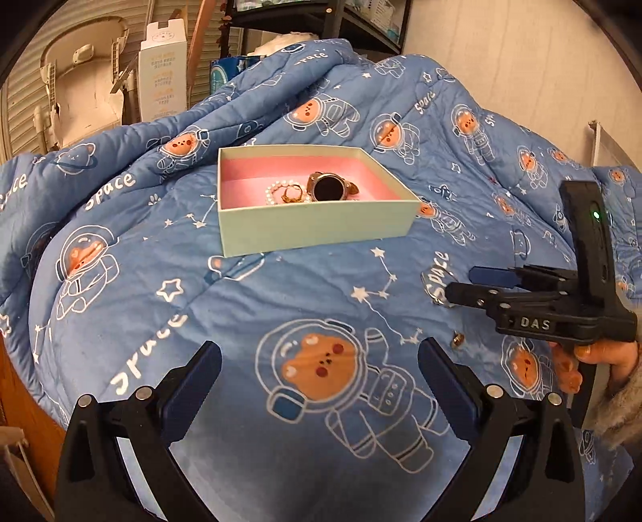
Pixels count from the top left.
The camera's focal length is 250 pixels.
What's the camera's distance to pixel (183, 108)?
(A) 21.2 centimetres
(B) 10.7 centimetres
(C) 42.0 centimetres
C
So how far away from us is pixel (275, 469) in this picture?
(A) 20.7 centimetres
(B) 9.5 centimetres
B
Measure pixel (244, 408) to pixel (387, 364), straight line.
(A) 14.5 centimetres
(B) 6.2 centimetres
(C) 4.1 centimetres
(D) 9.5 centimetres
D
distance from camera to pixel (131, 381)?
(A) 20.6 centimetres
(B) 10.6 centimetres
B
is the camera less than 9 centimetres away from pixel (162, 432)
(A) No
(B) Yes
B
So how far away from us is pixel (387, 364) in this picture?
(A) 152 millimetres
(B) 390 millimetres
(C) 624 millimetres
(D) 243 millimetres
A
